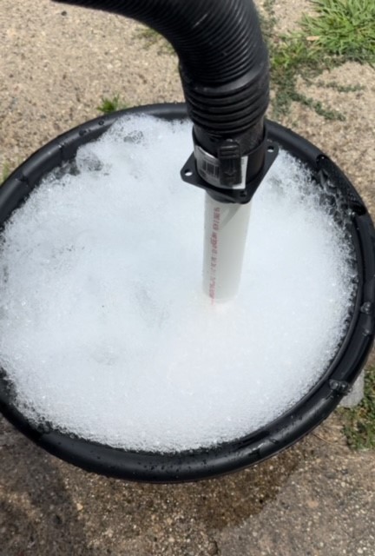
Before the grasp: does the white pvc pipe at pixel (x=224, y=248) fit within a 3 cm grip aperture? No
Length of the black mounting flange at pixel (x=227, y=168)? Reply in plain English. I make the black mounting flange at pixel (x=227, y=168) about 10.7 cm.
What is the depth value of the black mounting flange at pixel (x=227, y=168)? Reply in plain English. Roughly 102.5 cm from the viewpoint.
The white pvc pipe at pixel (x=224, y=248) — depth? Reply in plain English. 119.5 cm, roughly.
